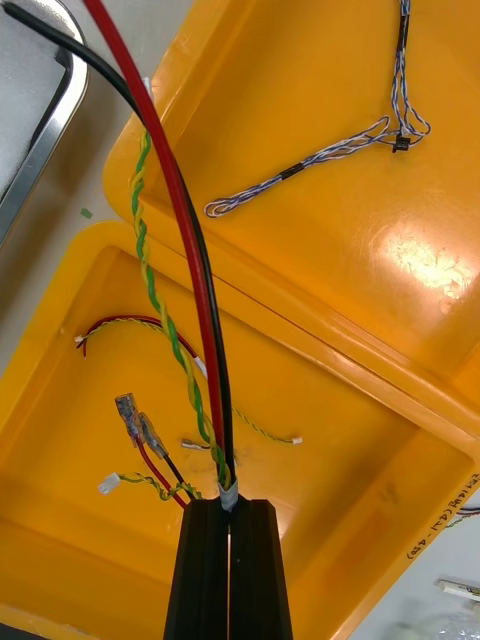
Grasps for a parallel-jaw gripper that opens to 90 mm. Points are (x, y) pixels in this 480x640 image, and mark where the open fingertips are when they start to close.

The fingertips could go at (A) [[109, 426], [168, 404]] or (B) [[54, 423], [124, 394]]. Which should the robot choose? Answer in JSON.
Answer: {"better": "A", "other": "finger_hits_object"}

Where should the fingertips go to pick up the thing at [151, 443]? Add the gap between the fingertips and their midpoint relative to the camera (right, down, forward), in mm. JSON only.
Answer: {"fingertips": [[107, 436], [176, 408]], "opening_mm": 61, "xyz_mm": [-73, 84, 322]}

